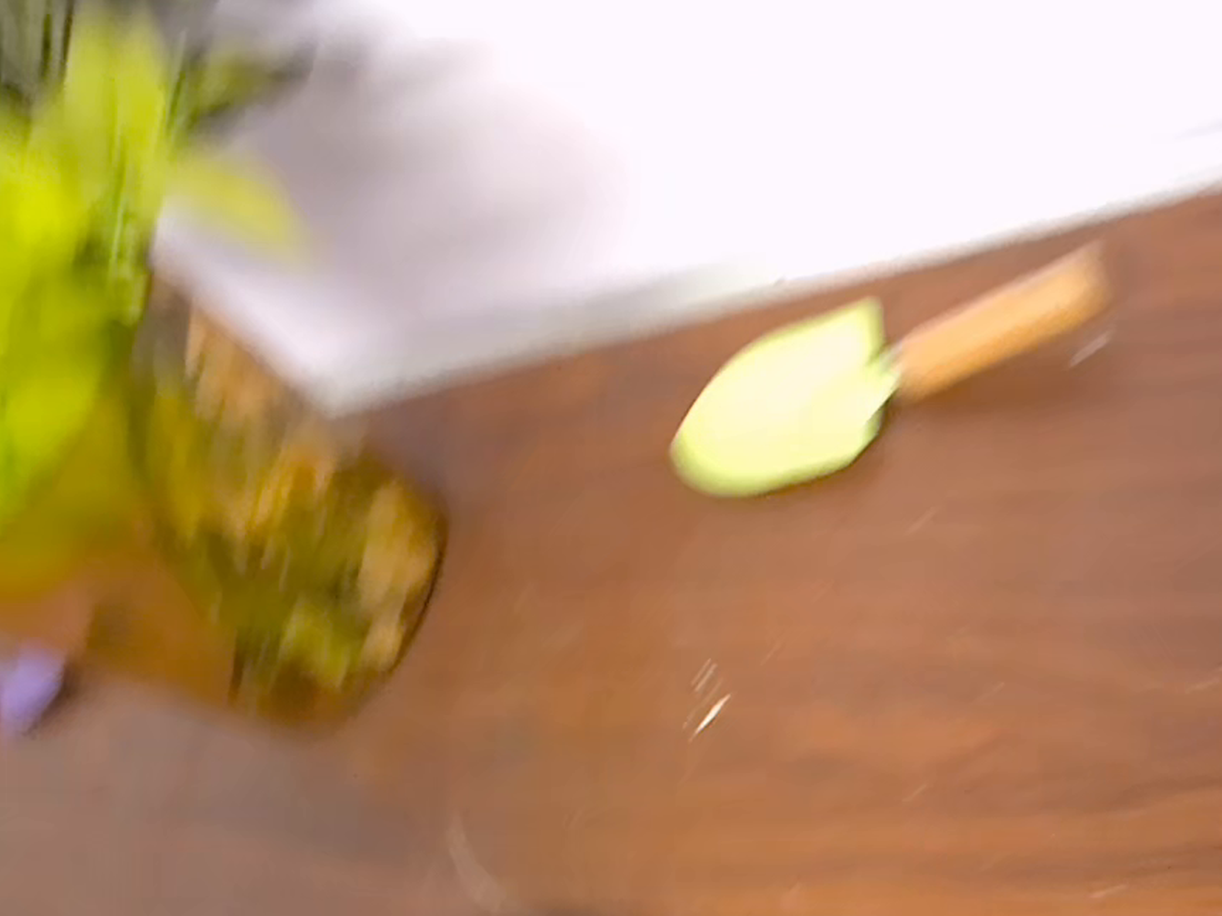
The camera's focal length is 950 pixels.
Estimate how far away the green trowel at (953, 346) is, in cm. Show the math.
Actual span: about 19.6 cm
Opposite edges: (672, 449), (1107, 291)
Span in the image = sqrt((1107 - 672)^2 + (449 - 291)^2) = 463 px
Depth = focal length * actual span / span in the image = 950 * 19.6 / 463 = 40.2 cm
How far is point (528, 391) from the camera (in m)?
0.530
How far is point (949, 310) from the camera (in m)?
0.421
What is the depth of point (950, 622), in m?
0.349
